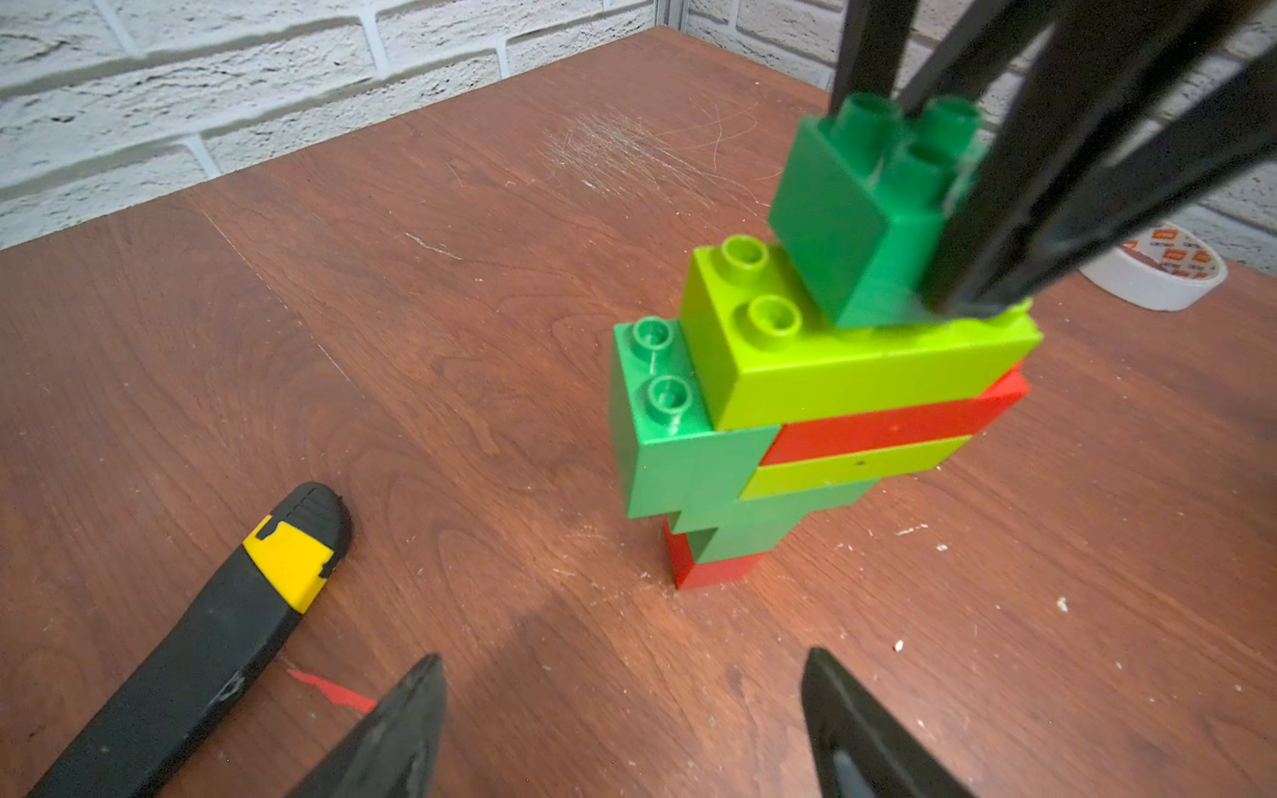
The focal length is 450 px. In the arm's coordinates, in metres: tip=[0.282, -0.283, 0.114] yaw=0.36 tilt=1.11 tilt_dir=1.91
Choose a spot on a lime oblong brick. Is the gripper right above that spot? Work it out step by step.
Lime oblong brick: at (805, 475)
Where the gripper would land: (617, 714)
Gap right in the image ≈ 0.042 m
Gap up in the image ≈ 0.038 m
Image right, in the arm's axes = (cos(yaw), sin(yaw)) = (cos(0.36), sin(0.36)) = (0.936, 0.352)
Image up, in the arm's axes = (-sin(yaw), cos(yaw)) = (-0.352, 0.936)
Move = gap right * image right + gap up * image up = 0.042 * (0.936, 0.352) + 0.038 * (-0.352, 0.936) = (0.026, 0.050) m
New position = tip + move = (0.282, -0.283) + (0.026, 0.050) = (0.308, -0.233) m
Length of the move = sqrt(0.026^2 + 0.050^2) = 0.056 m
Lined up (within 0.02 m)? 0.056 >= 0.02, so no
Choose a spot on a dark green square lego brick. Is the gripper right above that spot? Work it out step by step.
Dark green square lego brick: at (875, 181)
Where the gripper would land: (617, 714)
Gap right in the image ≈ 0.034 m
Gap up in the image ≈ 0.051 m
Image right, in the arm's axes = (cos(yaw), sin(yaw)) = (cos(0.36), sin(0.36)) = (0.936, 0.352)
Image up, in the arm's axes = (-sin(yaw), cos(yaw)) = (-0.352, 0.936)
Move = gap right * image right + gap up * image up = 0.034 * (0.936, 0.352) + 0.051 * (-0.352, 0.936) = (0.014, 0.060) m
New position = tip + move = (0.282, -0.283) + (0.014, 0.060) = (0.296, -0.223) m
Length of the move = sqrt(0.014^2 + 0.060^2) = 0.062 m
Lined up (within 0.02 m)? 0.062 >= 0.02, so no
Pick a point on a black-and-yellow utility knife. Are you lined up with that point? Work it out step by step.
Black-and-yellow utility knife: at (188, 683)
Where the gripper would land: (617, 714)
Gap right in the image ≈ -0.157 m
Gap up in the image ≈ 0.007 m
Image right, in the arm's axes = (cos(yaw), sin(yaw)) = (cos(0.36), sin(0.36)) = (0.936, 0.352)
Image up, in the arm's axes = (-sin(yaw), cos(yaw)) = (-0.352, 0.936)
Move = gap right * image right + gap up * image up = -0.157 * (0.936, 0.352) + 0.007 * (-0.352, 0.936) = (-0.149, -0.049) m
New position = tip + move = (0.282, -0.283) + (-0.149, -0.049) = (0.133, -0.332) m
Length of the move = sqrt((-0.149)^2 + (-0.049)^2) = 0.157 m
Lined up (within 0.02 m)? 0.157 >= 0.02, so no
